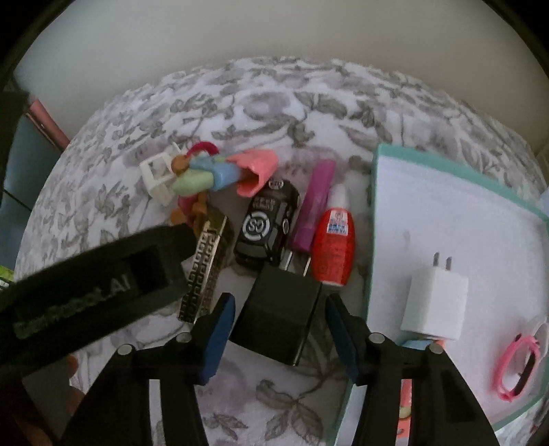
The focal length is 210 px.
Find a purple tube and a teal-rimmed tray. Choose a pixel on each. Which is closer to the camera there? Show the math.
Purple tube: at (316, 206), depth ≈ 14.8 cm
Teal-rimmed tray: at (374, 206), depth ≈ 12.4 cm
Depths: 12.4 < 14.8
Answer: teal-rimmed tray
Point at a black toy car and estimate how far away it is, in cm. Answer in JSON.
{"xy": [268, 223], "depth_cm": 13.4}
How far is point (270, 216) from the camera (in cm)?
13.6
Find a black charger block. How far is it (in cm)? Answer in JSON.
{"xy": [278, 316], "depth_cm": 10.9}
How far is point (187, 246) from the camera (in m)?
0.10
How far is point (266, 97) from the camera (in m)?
0.21
